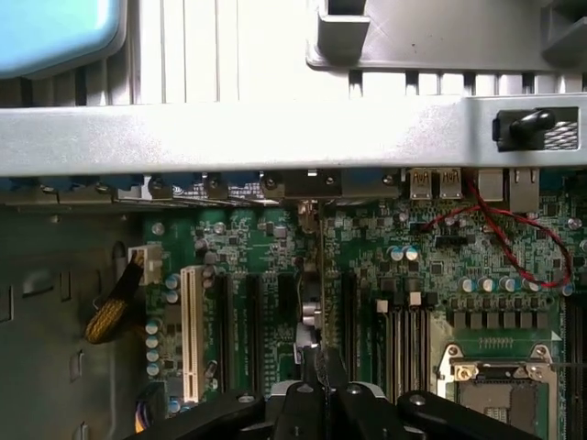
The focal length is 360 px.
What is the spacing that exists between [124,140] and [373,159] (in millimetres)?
60

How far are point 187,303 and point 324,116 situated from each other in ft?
0.588

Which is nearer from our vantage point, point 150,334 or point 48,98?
point 150,334

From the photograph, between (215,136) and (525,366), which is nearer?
(215,136)

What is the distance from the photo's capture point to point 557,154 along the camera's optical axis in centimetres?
8.4

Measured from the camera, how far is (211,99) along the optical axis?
0.253 meters

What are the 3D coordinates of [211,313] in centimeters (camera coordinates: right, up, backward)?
(-5.4, -6.0, -24.2)

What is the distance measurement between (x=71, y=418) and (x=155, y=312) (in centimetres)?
7.7

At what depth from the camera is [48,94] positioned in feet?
0.863

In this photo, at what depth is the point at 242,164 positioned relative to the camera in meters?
0.086

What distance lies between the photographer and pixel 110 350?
0.700 ft

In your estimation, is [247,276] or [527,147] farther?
[247,276]

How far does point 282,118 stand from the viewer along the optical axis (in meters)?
0.085

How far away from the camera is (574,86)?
0.246m

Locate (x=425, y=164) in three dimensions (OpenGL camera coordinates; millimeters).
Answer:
(31, 14, -84)

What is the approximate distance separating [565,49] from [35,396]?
1.164 feet

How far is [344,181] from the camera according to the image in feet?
0.414

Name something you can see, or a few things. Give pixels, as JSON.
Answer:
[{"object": "gpu", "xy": [314, 303]}]
